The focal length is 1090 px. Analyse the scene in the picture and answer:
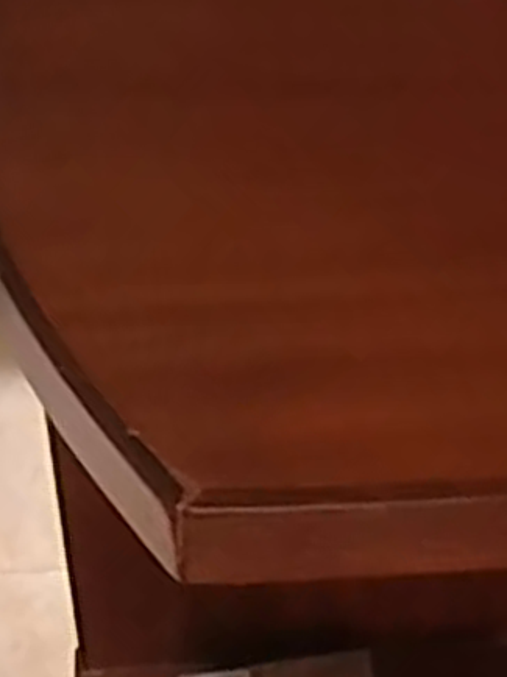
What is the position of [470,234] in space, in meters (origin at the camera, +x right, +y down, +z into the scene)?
(0.044, -0.021, 0.220)

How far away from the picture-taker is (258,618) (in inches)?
24.14

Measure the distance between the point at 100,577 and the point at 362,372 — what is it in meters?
0.415

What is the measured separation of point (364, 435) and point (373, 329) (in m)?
0.025

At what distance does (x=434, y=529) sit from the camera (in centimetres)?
17.3

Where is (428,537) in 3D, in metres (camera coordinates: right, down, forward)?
(0.028, 0.032, 0.174)

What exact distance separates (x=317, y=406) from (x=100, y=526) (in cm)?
39.6

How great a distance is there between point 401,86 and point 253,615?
0.416 m

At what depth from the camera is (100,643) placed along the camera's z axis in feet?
1.967

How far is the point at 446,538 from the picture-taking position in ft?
0.572

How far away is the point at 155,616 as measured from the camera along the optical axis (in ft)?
1.979

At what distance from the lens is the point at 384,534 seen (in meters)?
0.172

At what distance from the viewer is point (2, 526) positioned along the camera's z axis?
1778 millimetres

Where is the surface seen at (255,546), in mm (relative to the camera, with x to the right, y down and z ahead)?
(0, 33, 170)

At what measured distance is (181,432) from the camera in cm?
17.6

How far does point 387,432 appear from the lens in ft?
0.579
